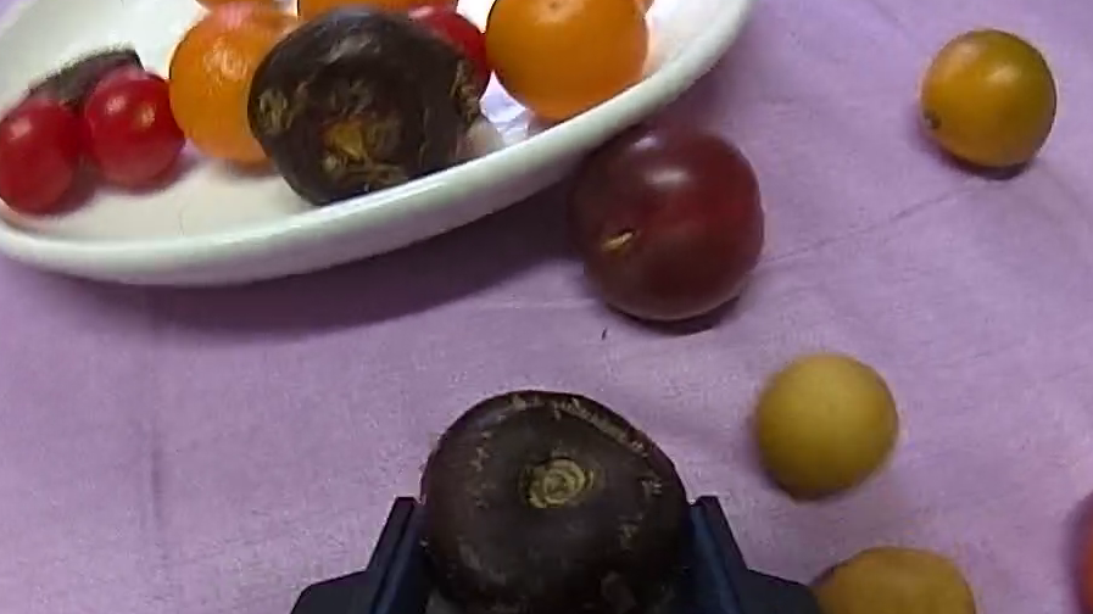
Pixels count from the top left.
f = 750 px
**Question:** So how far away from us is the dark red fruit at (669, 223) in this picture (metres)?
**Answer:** Somewhere near 0.134 metres.

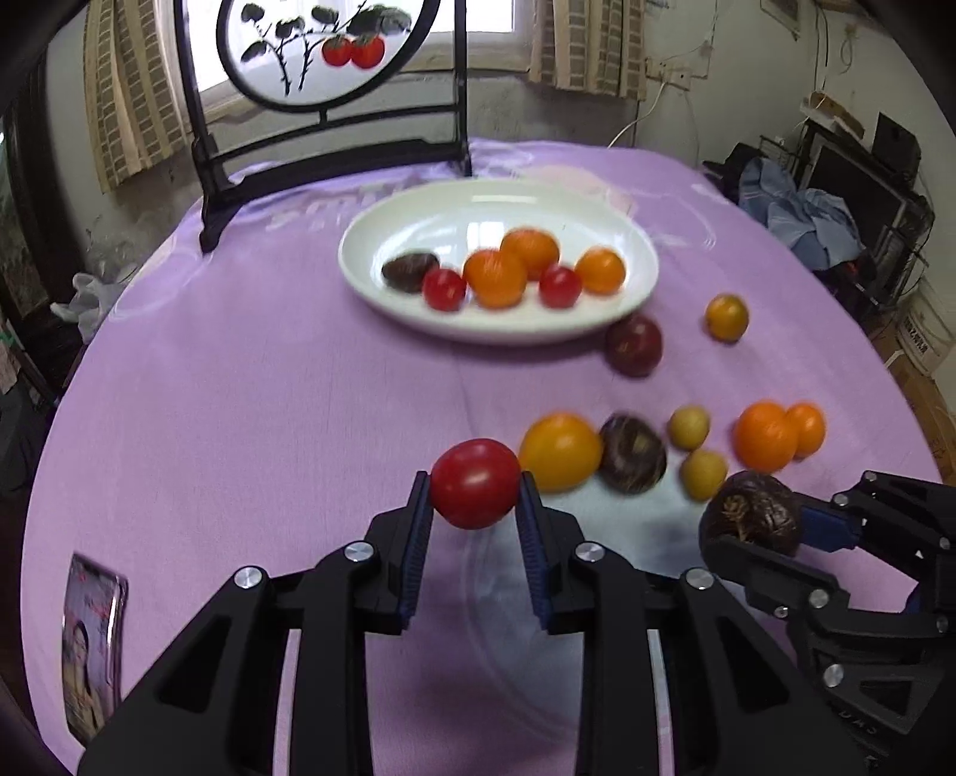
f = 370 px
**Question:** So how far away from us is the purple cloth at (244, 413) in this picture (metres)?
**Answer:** Somewhere near 0.201 metres.

